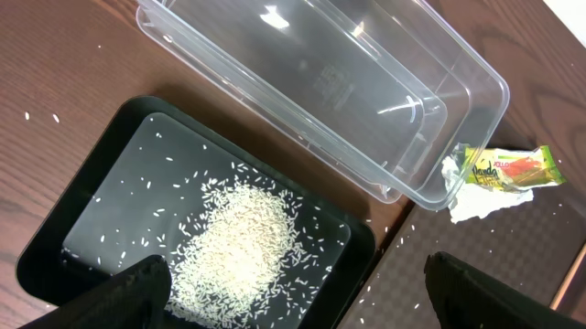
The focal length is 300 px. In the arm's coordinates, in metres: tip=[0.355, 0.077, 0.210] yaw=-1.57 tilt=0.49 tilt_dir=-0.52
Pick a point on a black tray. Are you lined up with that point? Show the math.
Black tray: at (153, 132)
Going straight down, the gripper lands at: (239, 191)
Gap right in the picture ≈ -0.080 m
Gap up in the picture ≈ 0.056 m
Picture right, in the arm's axes = (cos(yaw), sin(yaw)) = (cos(-1.57), sin(-1.57)) = (0.001, -1.000)
Picture up, in the arm's axes = (-sin(yaw), cos(yaw)) = (1.000, 0.001)
Move = gap right × picture right + gap up × picture up = -0.080 × (0.001, -1.000) + 0.056 × (1.000, 0.001) = (0.056, 0.080) m
Target = tip + move = (0.355, 0.077) + (0.056, 0.080) = (0.411, 0.157) m
Length of the move = √(0.056² + 0.080²) = 0.098 m
Lined up (within 0.02 m)? 0.098 ≥ 0.02, so no
